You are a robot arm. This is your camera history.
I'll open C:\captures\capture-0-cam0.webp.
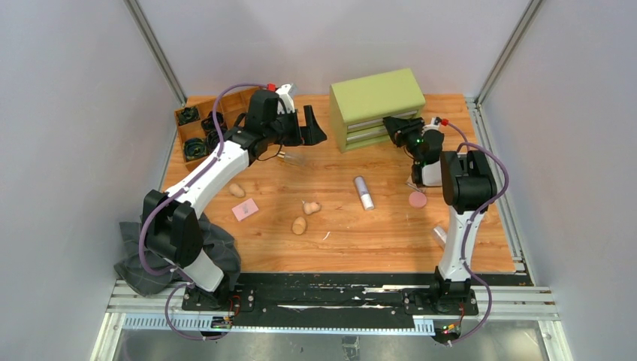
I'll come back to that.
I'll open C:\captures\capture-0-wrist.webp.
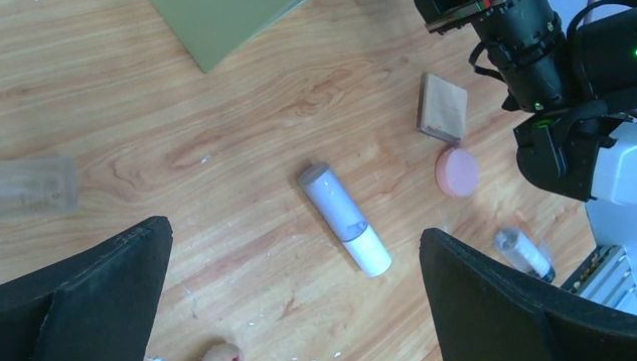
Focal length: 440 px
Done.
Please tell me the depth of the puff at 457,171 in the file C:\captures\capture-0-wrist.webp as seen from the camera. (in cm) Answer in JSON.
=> {"estimate_cm": 49.4}
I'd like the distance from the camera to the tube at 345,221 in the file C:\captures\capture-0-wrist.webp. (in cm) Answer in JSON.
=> {"estimate_cm": 39.0}
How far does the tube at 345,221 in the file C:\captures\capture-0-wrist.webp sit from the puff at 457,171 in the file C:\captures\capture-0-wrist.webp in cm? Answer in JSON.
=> {"estimate_cm": 17.3}
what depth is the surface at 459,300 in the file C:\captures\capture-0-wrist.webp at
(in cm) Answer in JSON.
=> {"estimate_cm": 11.3}
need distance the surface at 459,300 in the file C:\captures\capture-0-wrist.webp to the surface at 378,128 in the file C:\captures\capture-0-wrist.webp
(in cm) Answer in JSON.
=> {"estimate_cm": 35.4}
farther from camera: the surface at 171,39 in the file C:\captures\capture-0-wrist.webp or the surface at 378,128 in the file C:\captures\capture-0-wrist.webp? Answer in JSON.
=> {"estimate": "surface at 378,128 in the file C:\\captures\\capture-0-wrist.webp"}
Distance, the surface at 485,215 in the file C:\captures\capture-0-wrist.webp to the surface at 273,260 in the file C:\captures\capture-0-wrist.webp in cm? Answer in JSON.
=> {"estimate_cm": 29.6}
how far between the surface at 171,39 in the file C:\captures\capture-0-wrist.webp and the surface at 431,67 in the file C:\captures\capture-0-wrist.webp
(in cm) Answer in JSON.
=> {"estimate_cm": 30.0}
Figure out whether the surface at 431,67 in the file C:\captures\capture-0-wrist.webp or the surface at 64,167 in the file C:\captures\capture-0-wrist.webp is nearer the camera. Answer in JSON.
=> {"estimate": "surface at 64,167 in the file C:\\captures\\capture-0-wrist.webp"}
